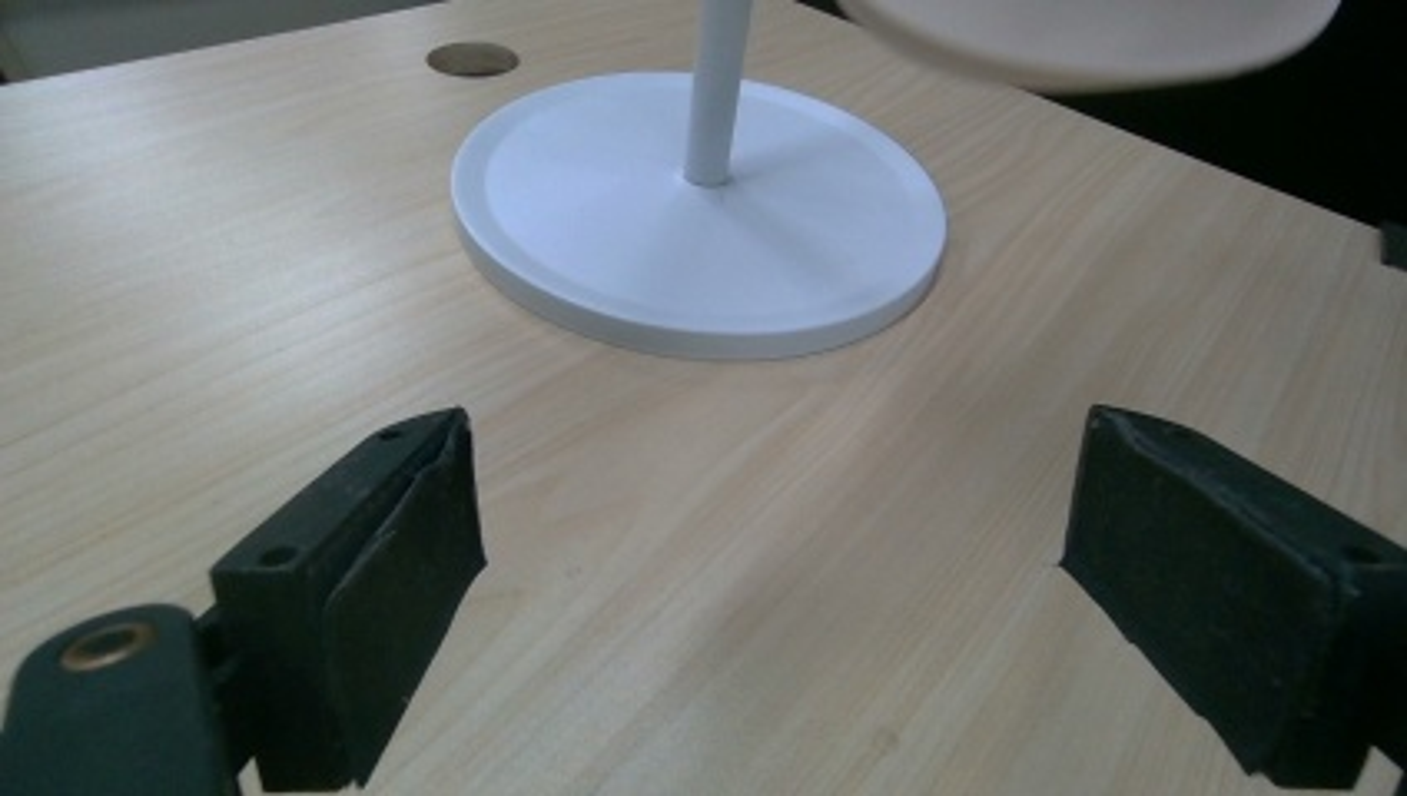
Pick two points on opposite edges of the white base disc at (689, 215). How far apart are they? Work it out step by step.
Actual size ~ 19.6 cm
Edge pixels: (459, 215), (944, 215)
Size in the image = 944 - 459 = 485 px
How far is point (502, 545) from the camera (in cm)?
18.5
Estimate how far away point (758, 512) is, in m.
0.20
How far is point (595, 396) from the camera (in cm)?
22.5
